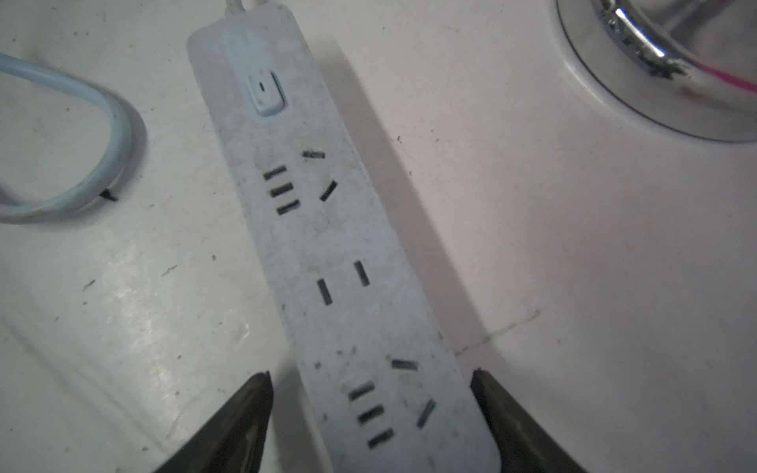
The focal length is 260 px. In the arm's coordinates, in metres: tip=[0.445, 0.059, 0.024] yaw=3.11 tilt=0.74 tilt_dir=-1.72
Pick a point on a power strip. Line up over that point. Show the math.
Power strip: at (398, 414)
Where the gripper would land: (369, 386)
Offset right in the picture ~ 0.005 m
Offset up in the picture ~ -0.002 m
Picture right, in the arm's axes = (cos(yaw), sin(yaw)) = (cos(3.11), sin(3.11)) = (-1.000, 0.032)
Picture up, in the arm's axes = (-sin(yaw), cos(yaw)) = (-0.032, -1.000)
Move = offset right * picture right + offset up * picture up = 0.005 * (-1.000, 0.032) + (-0.002) * (-0.032, -1.000) = (-0.005, 0.002) m
New position = tip + move = (0.445, 0.059) + (-0.005, 0.002) = (0.440, 0.061) m
Distance to move = sqrt((-0.005)**2 + 0.002**2) = 0.005 m
Lined up before the move (within 0.02 m)? 0.005 < 0.02, so yes
